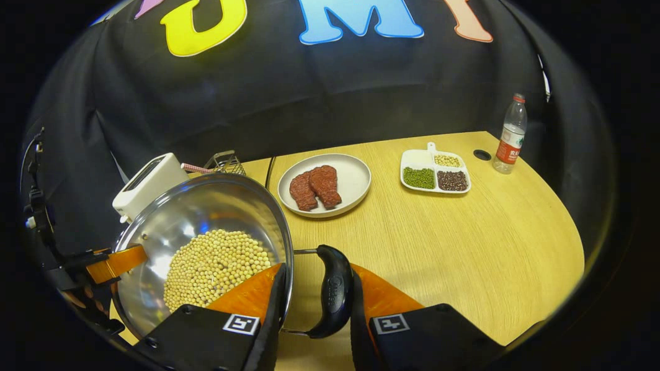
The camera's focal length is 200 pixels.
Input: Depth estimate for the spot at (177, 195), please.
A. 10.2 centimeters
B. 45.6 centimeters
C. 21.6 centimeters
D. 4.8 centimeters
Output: C. 21.6 centimeters
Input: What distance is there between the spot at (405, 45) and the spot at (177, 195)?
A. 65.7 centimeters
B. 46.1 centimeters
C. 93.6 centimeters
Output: A. 65.7 centimeters
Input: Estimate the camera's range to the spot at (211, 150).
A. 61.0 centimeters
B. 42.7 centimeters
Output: A. 61.0 centimeters
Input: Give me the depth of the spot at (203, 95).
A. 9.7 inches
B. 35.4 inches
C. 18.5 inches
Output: C. 18.5 inches
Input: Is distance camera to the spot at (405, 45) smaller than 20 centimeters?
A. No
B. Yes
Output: A. No
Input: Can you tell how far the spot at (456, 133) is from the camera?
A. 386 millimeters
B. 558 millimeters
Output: B. 558 millimeters
